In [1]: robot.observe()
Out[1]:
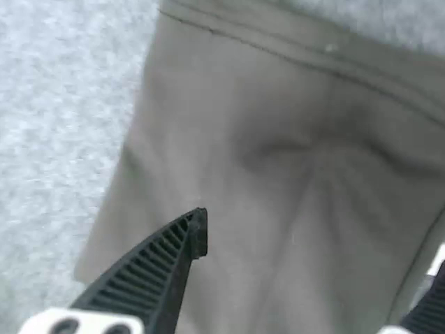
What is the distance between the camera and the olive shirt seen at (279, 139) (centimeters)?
16.6 cm
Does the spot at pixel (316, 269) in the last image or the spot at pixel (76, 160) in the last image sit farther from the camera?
the spot at pixel (76, 160) in the last image
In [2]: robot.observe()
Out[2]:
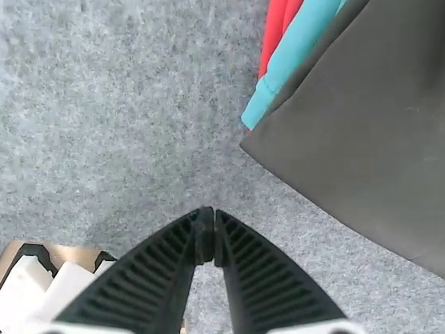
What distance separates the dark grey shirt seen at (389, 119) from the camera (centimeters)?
16.3 cm
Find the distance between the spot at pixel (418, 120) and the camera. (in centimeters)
16.2 cm
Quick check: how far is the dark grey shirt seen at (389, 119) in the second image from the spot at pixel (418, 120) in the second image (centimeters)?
1.3 cm
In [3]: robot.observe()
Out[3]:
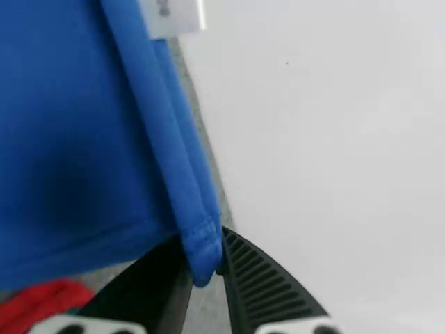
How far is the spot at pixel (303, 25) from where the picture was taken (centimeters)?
41.2 cm
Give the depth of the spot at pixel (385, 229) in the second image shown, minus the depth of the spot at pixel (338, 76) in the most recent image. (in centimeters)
-25.1 cm
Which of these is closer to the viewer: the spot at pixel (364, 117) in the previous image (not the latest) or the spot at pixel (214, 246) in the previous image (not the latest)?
the spot at pixel (214, 246) in the previous image (not the latest)
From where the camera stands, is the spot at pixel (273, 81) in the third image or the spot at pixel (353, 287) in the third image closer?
the spot at pixel (273, 81) in the third image
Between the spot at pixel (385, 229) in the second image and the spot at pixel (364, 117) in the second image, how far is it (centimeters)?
5.9 cm
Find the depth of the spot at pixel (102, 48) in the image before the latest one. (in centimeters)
20.1 cm
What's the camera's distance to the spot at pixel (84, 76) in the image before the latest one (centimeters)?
20.7 cm
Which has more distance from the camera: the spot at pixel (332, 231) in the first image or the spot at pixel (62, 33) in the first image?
the spot at pixel (62, 33) in the first image
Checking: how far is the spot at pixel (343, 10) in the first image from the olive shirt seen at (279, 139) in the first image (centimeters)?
7.2 cm
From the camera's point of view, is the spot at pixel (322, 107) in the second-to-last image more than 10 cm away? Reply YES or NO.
YES
